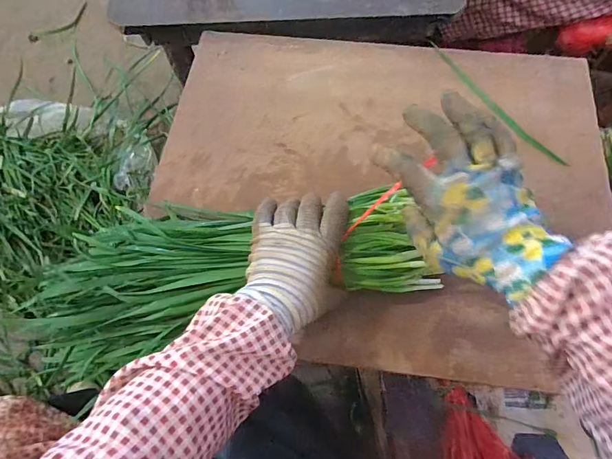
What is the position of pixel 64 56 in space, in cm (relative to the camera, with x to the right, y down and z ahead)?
(-67.8, -48.7, 111.5)

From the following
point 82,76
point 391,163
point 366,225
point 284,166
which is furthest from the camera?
point 82,76

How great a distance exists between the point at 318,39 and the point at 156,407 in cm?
54.6

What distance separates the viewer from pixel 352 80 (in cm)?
58.3

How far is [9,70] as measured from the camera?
1114 millimetres

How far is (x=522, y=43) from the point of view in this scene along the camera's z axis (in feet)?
3.54

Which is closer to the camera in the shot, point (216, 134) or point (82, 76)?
point (216, 134)

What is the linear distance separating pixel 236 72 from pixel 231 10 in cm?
12.4

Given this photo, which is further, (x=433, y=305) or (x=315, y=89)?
(x=315, y=89)

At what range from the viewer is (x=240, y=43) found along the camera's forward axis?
610mm

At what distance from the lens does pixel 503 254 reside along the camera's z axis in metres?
0.29

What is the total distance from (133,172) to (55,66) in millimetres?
464

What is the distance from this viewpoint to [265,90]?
579mm

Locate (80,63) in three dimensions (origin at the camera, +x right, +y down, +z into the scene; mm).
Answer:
(-622, -459, 1098)

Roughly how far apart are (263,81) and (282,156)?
13.1cm

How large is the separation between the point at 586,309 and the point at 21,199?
0.96 meters

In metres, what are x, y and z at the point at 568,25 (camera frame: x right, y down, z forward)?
(0.510, -0.398, 0.773)

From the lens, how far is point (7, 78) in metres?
1.09

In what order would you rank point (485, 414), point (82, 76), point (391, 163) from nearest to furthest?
point (391, 163)
point (485, 414)
point (82, 76)

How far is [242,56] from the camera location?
23.57 inches

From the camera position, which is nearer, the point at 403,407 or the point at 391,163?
the point at 391,163

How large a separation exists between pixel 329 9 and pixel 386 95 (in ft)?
0.55

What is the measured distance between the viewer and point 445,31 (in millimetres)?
926
